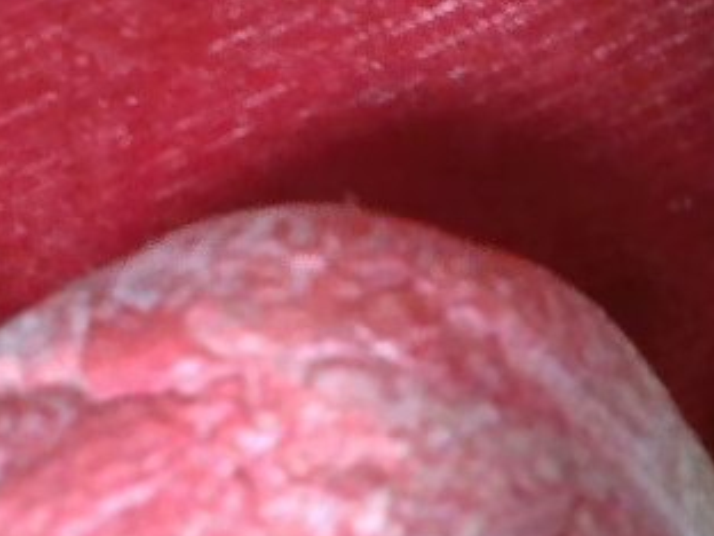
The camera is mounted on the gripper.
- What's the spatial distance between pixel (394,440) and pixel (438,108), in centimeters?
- 5 cm
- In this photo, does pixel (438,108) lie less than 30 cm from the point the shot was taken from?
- Yes
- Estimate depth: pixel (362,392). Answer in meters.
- 0.08 m
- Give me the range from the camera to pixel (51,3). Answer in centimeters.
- 11 cm
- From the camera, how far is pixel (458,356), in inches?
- 3 in
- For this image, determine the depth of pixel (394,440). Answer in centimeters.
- 8 cm
